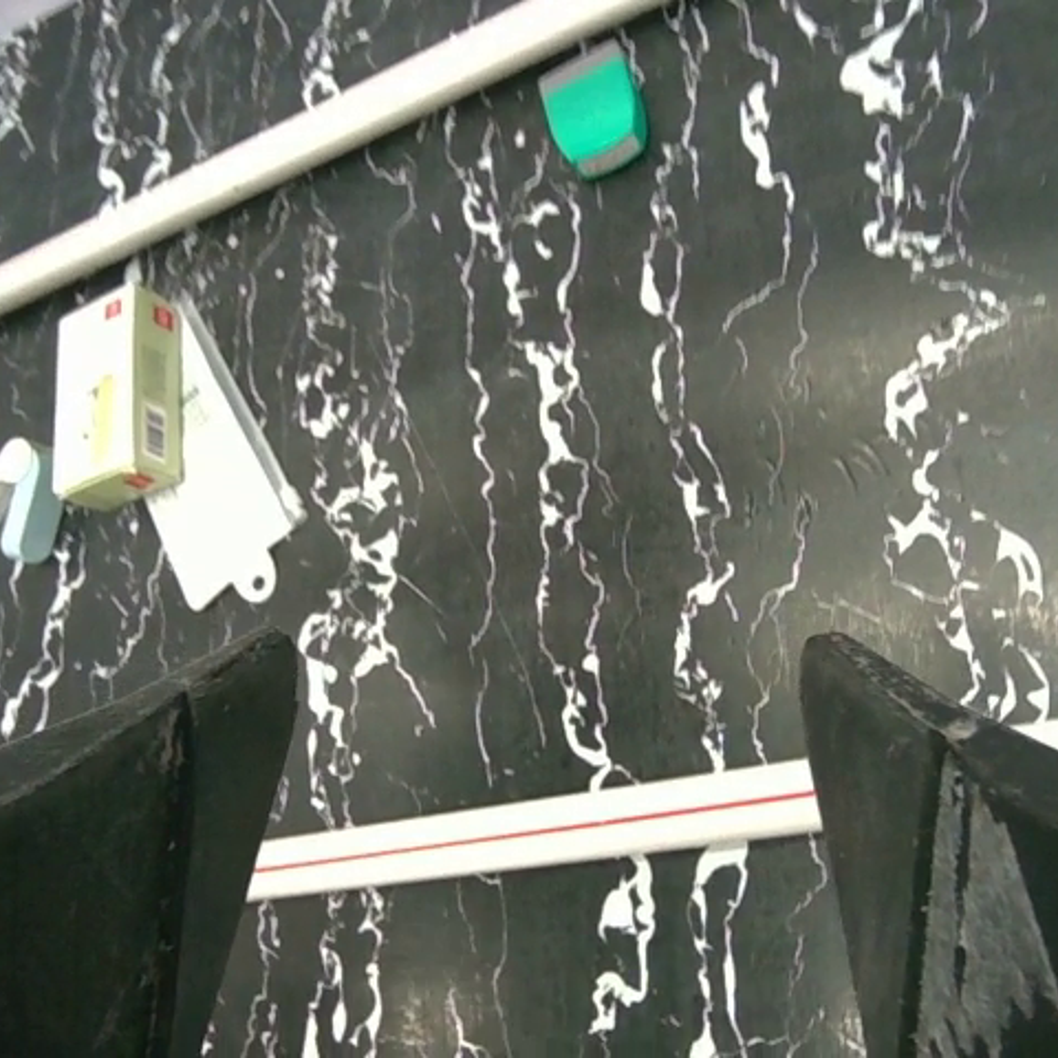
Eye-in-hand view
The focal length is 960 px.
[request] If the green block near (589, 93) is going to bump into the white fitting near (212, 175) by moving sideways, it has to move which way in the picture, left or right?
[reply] Left
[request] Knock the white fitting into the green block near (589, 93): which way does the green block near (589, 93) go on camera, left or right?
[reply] Right
